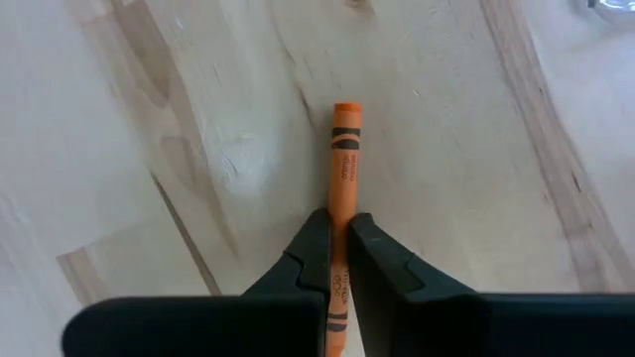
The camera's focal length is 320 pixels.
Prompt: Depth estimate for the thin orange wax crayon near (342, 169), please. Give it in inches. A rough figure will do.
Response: ~3 in

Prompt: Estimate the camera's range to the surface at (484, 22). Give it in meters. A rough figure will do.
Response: ~0.09 m

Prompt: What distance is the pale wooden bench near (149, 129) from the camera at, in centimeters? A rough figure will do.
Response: ~9 cm

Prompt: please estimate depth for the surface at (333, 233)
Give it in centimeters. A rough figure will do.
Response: ~9 cm

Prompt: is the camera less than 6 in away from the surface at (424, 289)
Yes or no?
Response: yes

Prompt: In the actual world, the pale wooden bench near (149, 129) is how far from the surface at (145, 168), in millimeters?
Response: ~11 mm

